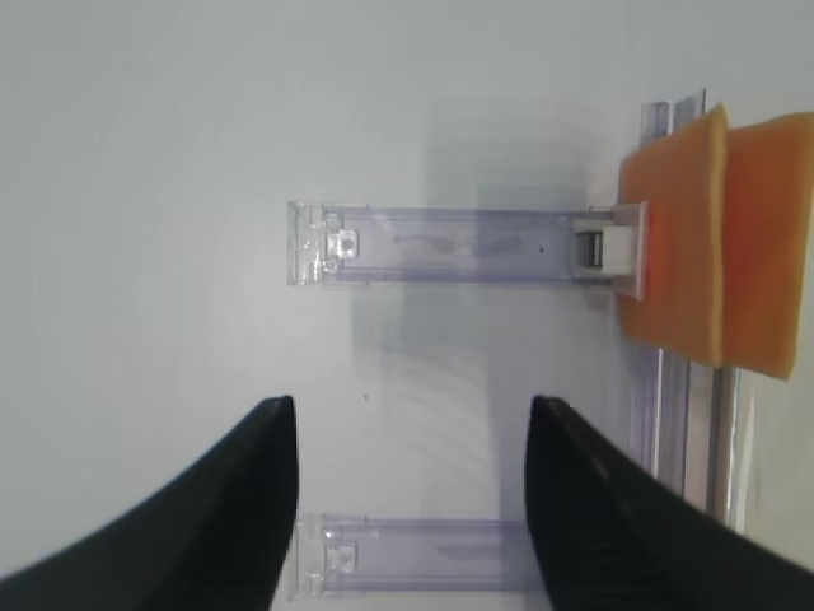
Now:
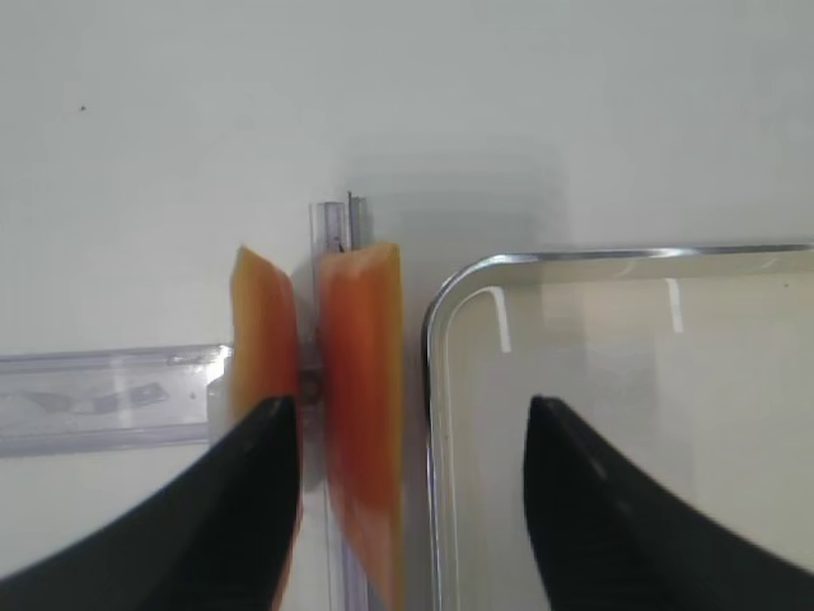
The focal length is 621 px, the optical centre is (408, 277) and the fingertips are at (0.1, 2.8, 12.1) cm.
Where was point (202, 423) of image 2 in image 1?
[548, 271]
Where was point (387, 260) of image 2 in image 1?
[801, 125]
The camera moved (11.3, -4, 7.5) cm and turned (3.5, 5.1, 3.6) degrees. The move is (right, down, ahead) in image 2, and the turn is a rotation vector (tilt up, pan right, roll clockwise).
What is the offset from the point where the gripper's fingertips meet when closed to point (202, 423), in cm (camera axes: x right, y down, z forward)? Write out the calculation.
Same point in image 1: (548, 271)
Lens distortion: small
With the camera's turn undone = (548, 271) rotated by (-3.5, -5.1, -3.6) degrees = (492, 302)
Parallax in x = 492 - 202 = 290 px
Pixels from centre = 492 - 408 = 84 px
Depth = (focal length * move right - pixels from centre * move ahead) / parallax = (621 * 11.3 - 84 * 7.5) / 290 = (7017.3 - 630) / 290 = 6387.3 / 290 = 22.0 cm
Right of the camera = (x - centre x) * depth / focal length = (202 - 408) * 22.0 / 621 = -7.3 cm
Down from the camera = (y - centre y) * depth / focal length = (423 - 277) * 22.0 / 621 = 5.2 cm
From the fingertips = (right, down, depth) - fingertips = (-7.3, 5.2, 22.0) - (0.1, 2.8, 12.1) = (-7.4, 2.4, 9.9) cm
Is that point where the fingertips would close? no
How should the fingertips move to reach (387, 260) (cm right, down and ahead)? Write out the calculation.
Same point in image 1: (801, 125)
Lens distortion: small
With the camera's turn undone = (801, 125) rotated by (-3.5, -5.1, -3.6) degrees = (715, 150)
Parallax in x = 715 - 387 = 328 px
Pixels from centre = 715 - 408 = 307 px
Depth = (focal length * move right - pixels from centre * move ahead) / parallax = (621 * 11.3 - 307 * 7.5) / 328 = (7017.3 - 2302.5) / 328 = 4714.8 / 328 = 14.4 cm
Right of the camera = (x - centre x) * depth / focal length = (387 - 408) * 14.4 / 621 = -0.5 cm
Down from the camera = (y - centre y) * depth / focal length = (260 - 277) * 14.4 / 621 = -0.4 cm
From the fingertips = (right, down, depth) - fingertips = (-0.5, -0.4, 14.4) - (0.1, 2.8, 12.1) = (-0.6, -3.2, 2.3) cm
Is that point where the fingertips would close? no
